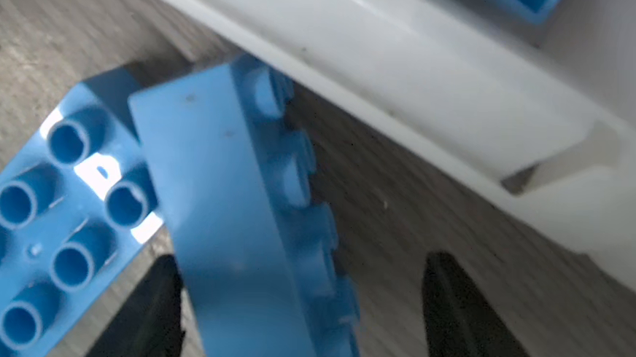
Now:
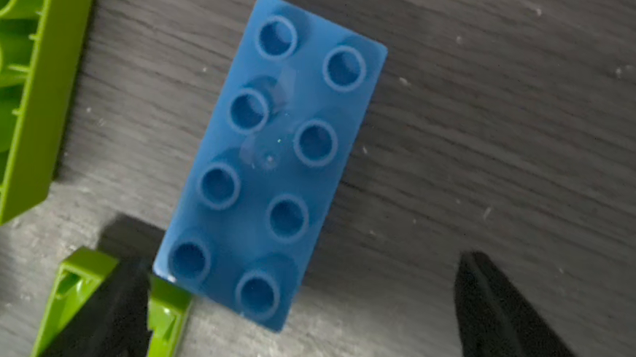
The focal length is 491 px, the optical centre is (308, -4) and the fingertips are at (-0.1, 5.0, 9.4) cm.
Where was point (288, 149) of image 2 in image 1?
[42, 261]
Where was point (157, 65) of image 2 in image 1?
out of view
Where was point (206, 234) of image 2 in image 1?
out of view
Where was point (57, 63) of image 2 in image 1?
out of view
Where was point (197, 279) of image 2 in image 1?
out of view
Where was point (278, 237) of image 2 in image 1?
[7, 339]
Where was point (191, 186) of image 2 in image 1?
out of view
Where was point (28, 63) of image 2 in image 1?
out of view
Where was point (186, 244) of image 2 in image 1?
out of view
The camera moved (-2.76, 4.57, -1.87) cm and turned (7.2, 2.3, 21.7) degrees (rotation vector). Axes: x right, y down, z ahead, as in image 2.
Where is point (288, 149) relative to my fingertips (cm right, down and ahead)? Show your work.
In image 1: (42, 261)
Lens distortion: small
With the camera's turn undone = (42, 261) rotated by (-7.2, -2.3, -21.7) degrees = (134, 449)
Shift in y = 449 - 149 = 300 px
Pixels from centre = 449 - (-4) = 453 px
Depth = (focal length * move down - pixels from centre * move ahead) / shift = (491 * 4.57 - 453 * (-1.87)) / 300 = (2243.87 - (-847.11)) / 300 = 3090.98 / 300 = 10.3 cm
Right of the camera: about -0.4 cm
Down from the camera: about 3.0 cm
From the fingertips = (right, down, depth) - fingertips = (-0.4, 3.0, 10.3) - (-0.1, 5.0, 9.4) = (-0.3, -2.0, 0.9) cm
Between the fingers? no
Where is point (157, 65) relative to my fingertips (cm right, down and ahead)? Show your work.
In image 1: out of view, so can't triangulate
Depth: about 13.1 cm
Right of the camera = (x - centre x) * depth / focal length = (157 - 308) * 13.1 / 491 = -4.0 cm
Down from the camera = (y - centre y) * depth / focal length = (65 - (-4)) * 13.1 / 491 = 1.8 cm
From the fingertips = (right, down, depth) - fingertips = (-4.0, 1.8, 13.1) - (-0.1, 5.0, 9.4) = (-3.9, -3.2, 3.7) cm
Between the fingers? no
